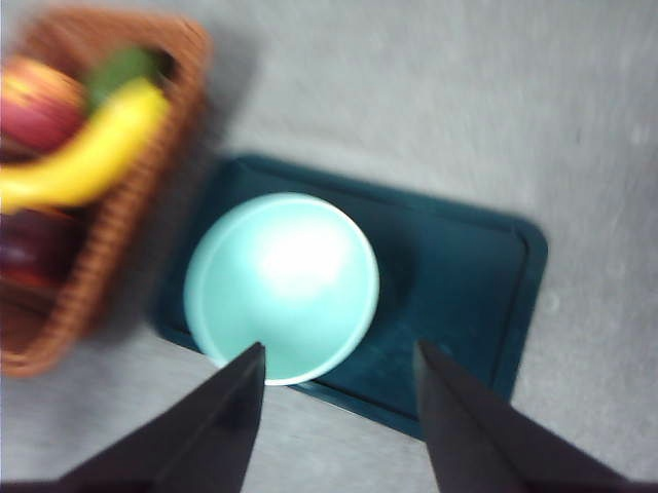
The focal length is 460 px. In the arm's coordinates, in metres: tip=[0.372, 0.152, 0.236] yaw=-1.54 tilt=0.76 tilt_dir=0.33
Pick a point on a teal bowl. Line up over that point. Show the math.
Teal bowl: pixel (284, 274)
Going straight down, the gripper lands at: (418, 392)
Offset right in the image ≈ -0.093 m
Offset up in the image ≈ 0.082 m
Image right, in the arm's axes = (cos(yaw), sin(yaw)) = (cos(-1.54), sin(-1.54)) = (0.031, -1.000)
Image up, in the arm's axes = (-sin(yaw), cos(yaw)) = (1.000, 0.031)
Move = offset right · image right + offset up · image up = -0.093 · (0.031, -1.000) + 0.082 · (1.000, 0.031) = (0.079, 0.096) m
Target = tip + move = (0.372, 0.152) + (0.079, 0.096) = (0.451, 0.248) m
Distance to move = √(0.079² + 0.096²) = 0.124 m
Lined up to begin with (within 0.02 m)? 0.124 ≥ 0.02, so no
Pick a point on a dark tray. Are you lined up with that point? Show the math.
Dark tray: pixel (463, 266)
Going straight down, the gripper lands at: (418, 392)
Offset right in the image ≈ 0.036 m
Offset up in the image ≈ 0.084 m
Image right, in the arm's axes = (cos(yaw), sin(yaw)) = (cos(-1.54), sin(-1.54)) = (0.031, -1.000)
Image up, in the arm's axes = (-sin(yaw), cos(yaw)) = (1.000, 0.031)
Move = offset right · image right + offset up · image up = 0.036 · (0.031, -1.000) + 0.084 · (1.000, 0.031) = (0.085, -0.033) m
Target = tip + move = (0.372, 0.152) + (0.085, -0.033) = (0.457, 0.119) m
Distance to move = √(0.085² + (-0.033)²) = 0.091 m
Lined up (within 0.02 m)? 0.091 ≥ 0.02, so no
